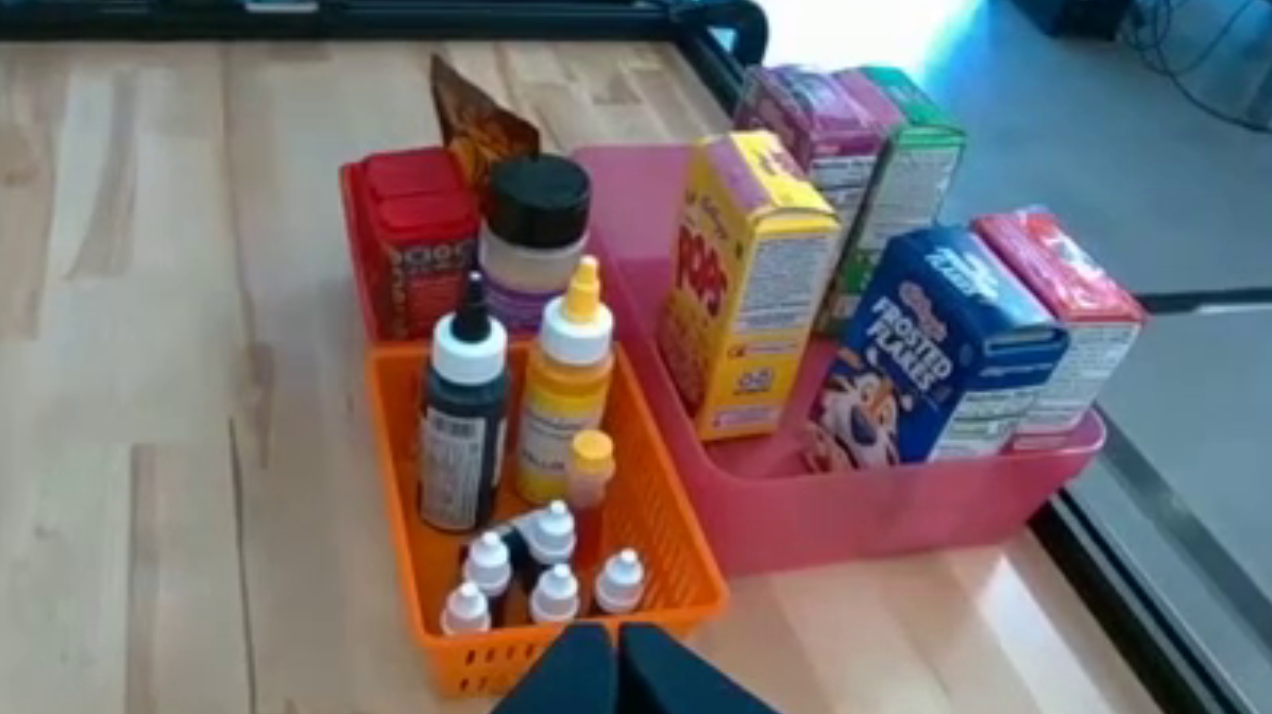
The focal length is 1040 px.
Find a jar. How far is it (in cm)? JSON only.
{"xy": [537, 189], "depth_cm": 43.3}
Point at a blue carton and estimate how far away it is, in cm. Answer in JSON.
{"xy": [948, 342], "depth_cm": 39.4}
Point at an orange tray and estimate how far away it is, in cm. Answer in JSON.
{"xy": [645, 517], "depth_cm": 41.1}
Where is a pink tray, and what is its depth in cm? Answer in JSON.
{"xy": [785, 517], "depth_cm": 42.1}
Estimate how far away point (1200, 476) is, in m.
1.87
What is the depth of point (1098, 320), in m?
0.39
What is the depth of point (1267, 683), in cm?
154.2
